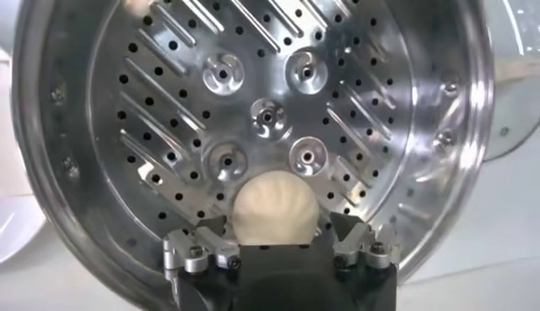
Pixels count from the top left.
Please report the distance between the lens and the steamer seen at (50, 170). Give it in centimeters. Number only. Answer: 15.8
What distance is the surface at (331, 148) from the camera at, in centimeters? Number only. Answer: 25.8
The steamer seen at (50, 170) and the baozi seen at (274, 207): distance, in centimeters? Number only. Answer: 15.9
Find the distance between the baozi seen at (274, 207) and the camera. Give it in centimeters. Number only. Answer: 24.2
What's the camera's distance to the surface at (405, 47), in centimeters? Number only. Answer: 25.4
